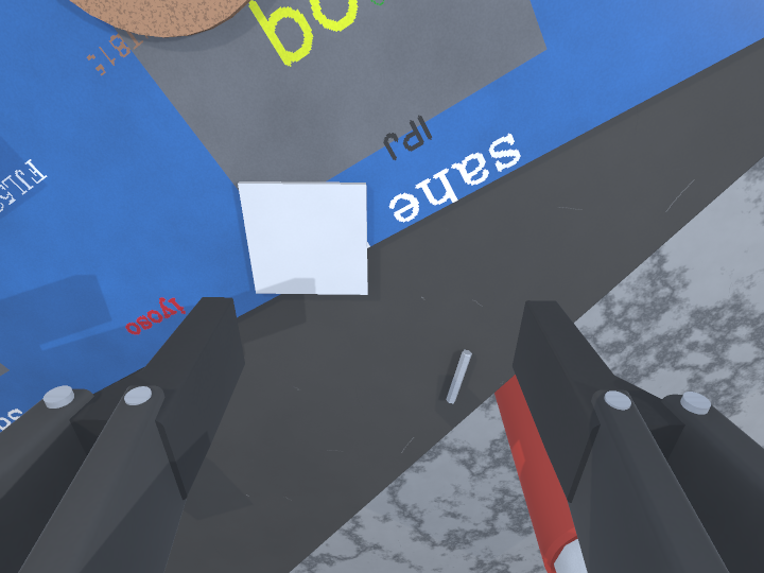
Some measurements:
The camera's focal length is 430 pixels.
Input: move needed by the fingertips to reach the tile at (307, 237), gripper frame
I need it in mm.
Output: left by 31, up by 2, forward by 67
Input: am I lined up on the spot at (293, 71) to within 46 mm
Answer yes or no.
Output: No.
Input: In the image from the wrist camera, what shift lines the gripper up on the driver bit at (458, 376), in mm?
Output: right by 40, down by 75
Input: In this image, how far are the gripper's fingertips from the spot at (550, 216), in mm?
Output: 101
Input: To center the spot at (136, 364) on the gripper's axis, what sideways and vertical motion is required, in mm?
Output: left by 126, down by 71
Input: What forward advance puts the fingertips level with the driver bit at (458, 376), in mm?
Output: 67
